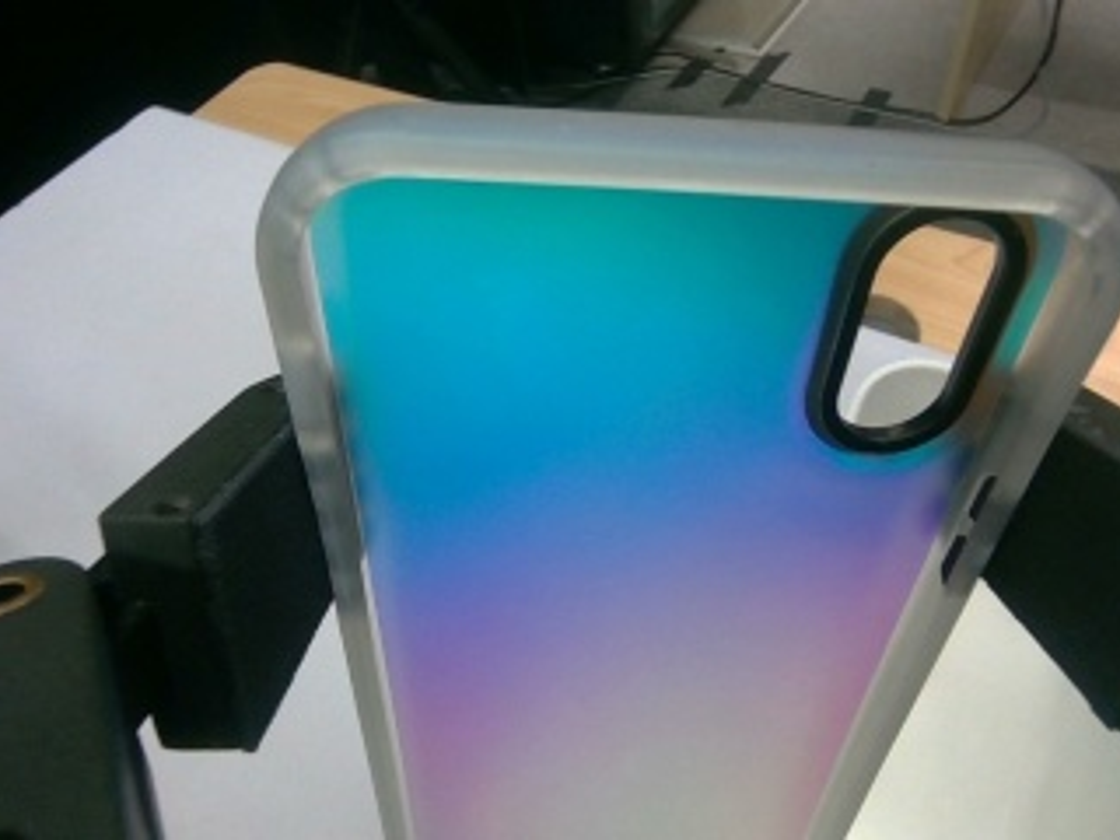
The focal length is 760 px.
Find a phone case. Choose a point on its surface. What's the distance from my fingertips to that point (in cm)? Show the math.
Where the fingertips would meet: pixel (657, 464), depth ≈ 11.2 cm
Phone case: pixel (656, 575), depth ≈ 9.1 cm
Ahead = object depth − fingertip depth = 9.1 − 11.2 = -2.1 cm
Right of the fingertips ≈ -0.2 cm
Down from the fingertips ≈ 1.2 cm
Straight-line distance = √(ahead² + right² + down²) = √((-2.1)² + (-0.2)² + 1.2²) = 2.4 cm
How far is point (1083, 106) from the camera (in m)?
1.502
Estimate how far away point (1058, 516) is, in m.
0.080
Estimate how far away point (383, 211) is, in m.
0.066
